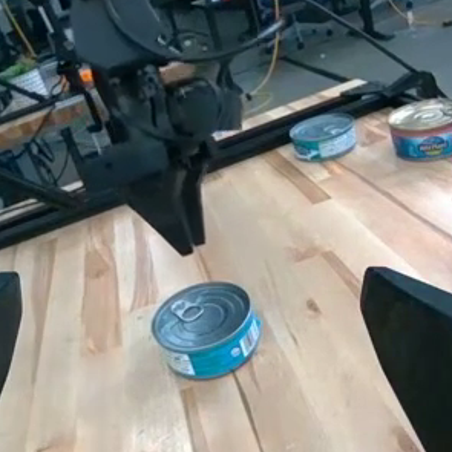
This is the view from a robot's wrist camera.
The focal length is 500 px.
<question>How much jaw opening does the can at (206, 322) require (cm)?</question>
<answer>7.7 cm</answer>
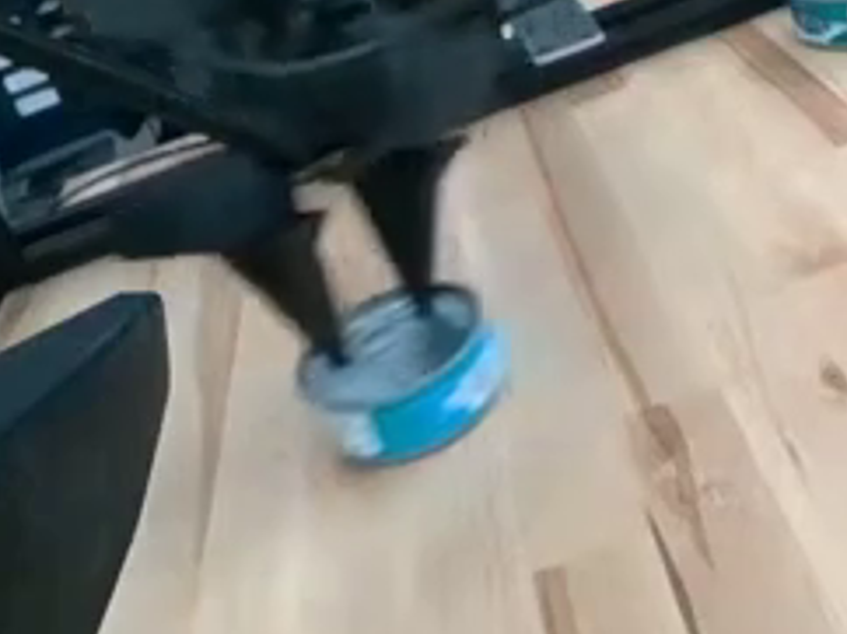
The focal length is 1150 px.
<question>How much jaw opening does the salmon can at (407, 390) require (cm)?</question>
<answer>7.5 cm</answer>
